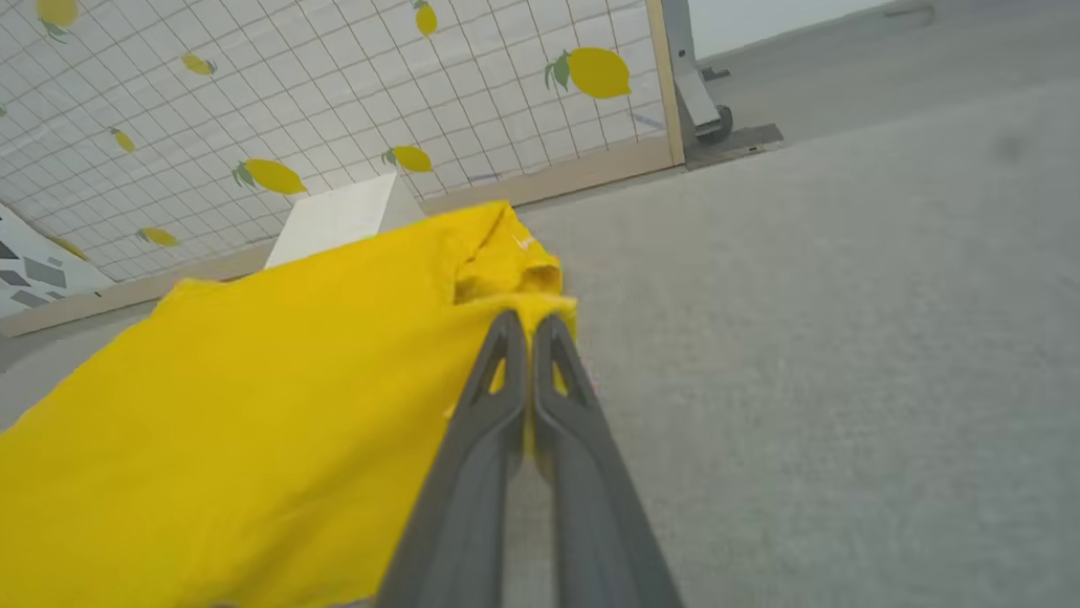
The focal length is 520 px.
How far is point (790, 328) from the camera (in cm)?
22.6
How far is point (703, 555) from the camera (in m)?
0.181
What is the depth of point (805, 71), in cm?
86.3
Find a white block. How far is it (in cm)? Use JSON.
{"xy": [343, 212], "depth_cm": 87.1}
